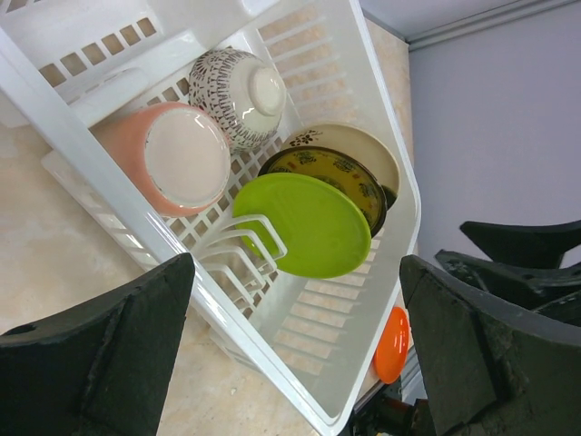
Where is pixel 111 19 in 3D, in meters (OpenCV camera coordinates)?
(-0.156, -0.169, 0.298)

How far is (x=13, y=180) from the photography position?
25.5 cm

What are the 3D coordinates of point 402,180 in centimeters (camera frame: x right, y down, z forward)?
(13.8, -4.9, 45.5)

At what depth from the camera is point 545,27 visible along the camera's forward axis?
2.284 ft

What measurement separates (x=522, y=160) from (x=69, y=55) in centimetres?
81.2

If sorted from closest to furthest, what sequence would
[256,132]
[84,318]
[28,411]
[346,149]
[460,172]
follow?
1. [28,411]
2. [84,318]
3. [256,132]
4. [346,149]
5. [460,172]

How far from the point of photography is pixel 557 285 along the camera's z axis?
0.258m

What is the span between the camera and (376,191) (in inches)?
14.50

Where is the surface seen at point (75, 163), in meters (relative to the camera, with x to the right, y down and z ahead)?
(-0.100, -0.025, 0.159)

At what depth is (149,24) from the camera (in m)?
0.324

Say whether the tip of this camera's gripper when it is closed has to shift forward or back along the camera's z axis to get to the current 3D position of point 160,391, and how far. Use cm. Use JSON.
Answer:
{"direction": "back", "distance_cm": 3.3}

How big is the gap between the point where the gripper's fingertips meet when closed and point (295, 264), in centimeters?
27.0

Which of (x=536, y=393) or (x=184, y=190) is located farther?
(x=184, y=190)

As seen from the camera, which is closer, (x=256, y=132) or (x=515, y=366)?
(x=515, y=366)

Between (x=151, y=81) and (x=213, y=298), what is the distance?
0.196m

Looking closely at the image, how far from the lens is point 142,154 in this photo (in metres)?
0.229

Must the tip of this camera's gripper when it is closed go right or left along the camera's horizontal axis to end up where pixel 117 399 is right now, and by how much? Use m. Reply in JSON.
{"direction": "left", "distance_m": 0.046}

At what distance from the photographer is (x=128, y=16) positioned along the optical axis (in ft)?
1.013

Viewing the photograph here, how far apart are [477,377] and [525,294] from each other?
23.9 cm

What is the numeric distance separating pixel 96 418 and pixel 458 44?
3.082 ft

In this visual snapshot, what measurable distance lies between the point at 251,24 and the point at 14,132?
0.256 metres

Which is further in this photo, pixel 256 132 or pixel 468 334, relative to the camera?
pixel 256 132

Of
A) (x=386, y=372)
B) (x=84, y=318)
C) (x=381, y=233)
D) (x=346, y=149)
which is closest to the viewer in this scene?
(x=84, y=318)

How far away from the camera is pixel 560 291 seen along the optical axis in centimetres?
25.8

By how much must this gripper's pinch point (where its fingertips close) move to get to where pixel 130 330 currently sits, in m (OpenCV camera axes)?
(-0.046, 0.011, -0.054)

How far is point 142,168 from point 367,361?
28.7 cm

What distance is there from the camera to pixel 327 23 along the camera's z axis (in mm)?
361
